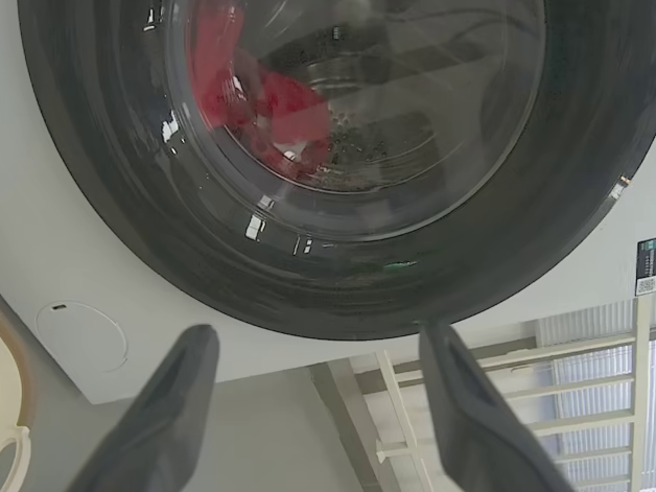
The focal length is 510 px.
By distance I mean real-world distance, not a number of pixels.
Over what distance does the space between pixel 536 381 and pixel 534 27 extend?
1.33 metres

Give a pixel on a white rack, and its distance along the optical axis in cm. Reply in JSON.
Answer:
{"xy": [640, 417], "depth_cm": 148.3}

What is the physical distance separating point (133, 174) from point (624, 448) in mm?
1702

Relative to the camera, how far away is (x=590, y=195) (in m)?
0.41

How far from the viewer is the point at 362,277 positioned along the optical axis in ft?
1.52

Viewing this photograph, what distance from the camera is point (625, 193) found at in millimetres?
450

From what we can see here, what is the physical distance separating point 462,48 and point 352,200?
16.5 cm

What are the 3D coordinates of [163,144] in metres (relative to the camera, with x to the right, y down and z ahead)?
(-0.138, -0.085, 0.430)

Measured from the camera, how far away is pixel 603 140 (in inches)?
15.33

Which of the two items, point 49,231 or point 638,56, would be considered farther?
point 49,231

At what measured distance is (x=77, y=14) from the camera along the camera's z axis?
374 mm

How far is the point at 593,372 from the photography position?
1.47m

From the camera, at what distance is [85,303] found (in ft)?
1.77

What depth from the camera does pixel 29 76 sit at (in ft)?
1.30

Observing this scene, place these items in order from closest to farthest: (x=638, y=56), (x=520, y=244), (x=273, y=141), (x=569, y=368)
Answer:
(x=638, y=56) → (x=520, y=244) → (x=273, y=141) → (x=569, y=368)

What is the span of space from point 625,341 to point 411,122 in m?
1.21

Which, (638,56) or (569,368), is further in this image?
(569,368)

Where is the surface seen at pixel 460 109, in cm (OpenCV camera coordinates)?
(11.4, -11.8, 44.7)
